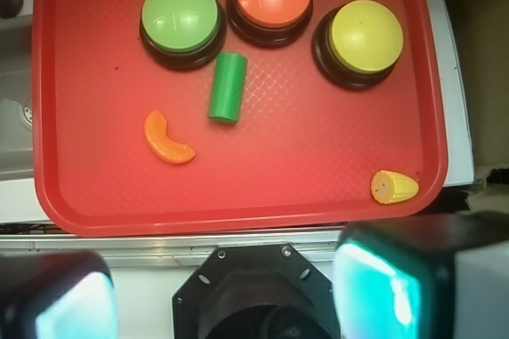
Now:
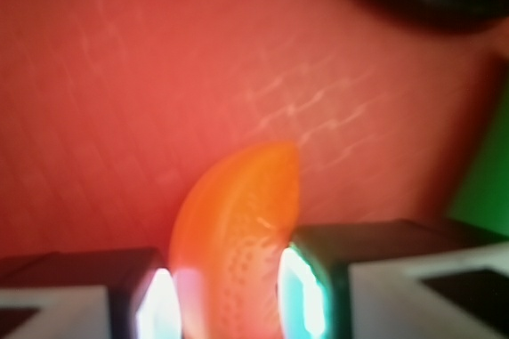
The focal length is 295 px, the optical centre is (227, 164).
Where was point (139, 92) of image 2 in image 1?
[126, 110]
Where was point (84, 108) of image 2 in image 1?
[113, 120]
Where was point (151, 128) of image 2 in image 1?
[132, 119]
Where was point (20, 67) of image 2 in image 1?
[91, 116]
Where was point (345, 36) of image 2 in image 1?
[176, 72]
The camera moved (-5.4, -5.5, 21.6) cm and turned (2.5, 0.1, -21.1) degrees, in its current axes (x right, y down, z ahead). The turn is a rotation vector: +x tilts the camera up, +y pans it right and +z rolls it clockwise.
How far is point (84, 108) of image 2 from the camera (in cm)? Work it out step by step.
Same point in image 1: (113, 120)
Lens distortion: small
Corrected for the turn = (113, 120) rotated by (-2.5, -0.1, 21.1) degrees = (134, 95)
Parallax in x = 134 - 84 = 50 px
Pixels from centre = 134 - 227 = -93 px
Depth = (focal length * move right - pixels from centre * move ahead) / parallax = (295 * (-5.4) - (-93) * 21.6) / 50 = (-1593 - (-2008.8)) / 50 = 415.8 / 50 = 8.3 cm
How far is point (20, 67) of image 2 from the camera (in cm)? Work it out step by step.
Same point in image 1: (91, 116)
Lens distortion: too large to triangulate
Estimated depth ~ 8.1 cm
